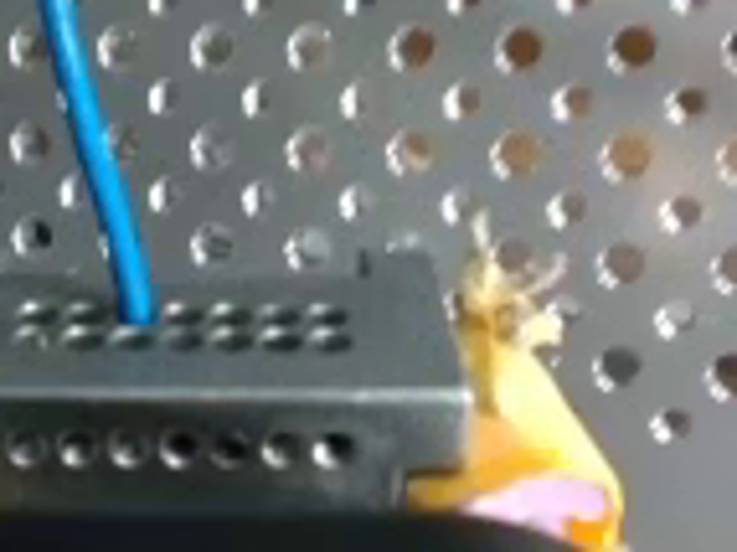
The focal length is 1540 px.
Query: Give the depth of the spot at [698, 487] relative to the camera. Measure in mm.
Result: Roughly 300 millimetres.
Query: Give the depth of the grey connector at [172, 363] relative to the camera. Measure in mm.
Result: Roughly 114 millimetres.
Query: Give the depth of the spot at [121, 384] relative to the camera. Measure in mm.
Result: Roughly 111 millimetres.
Query: Give the depth of the spot at [203, 234] relative to the camera. Measure in mm.
Result: Roughly 313 millimetres.
Query: Give the depth of the spot at [224, 54] relative to the camera. Measure in mm.
Result: Roughly 308 millimetres.
Query: Give the depth of the spot at [724, 549] relative to the camera. Measure in mm.
Result: Roughly 300 millimetres.
Query: Give me the range from the camera to the spot at [729, 518]. Measure in mm.
Result: Roughly 299 millimetres.
Query: Need depth of the spot at [693, 312] from the camera. Measure in mm.
Result: Roughly 296 millimetres.
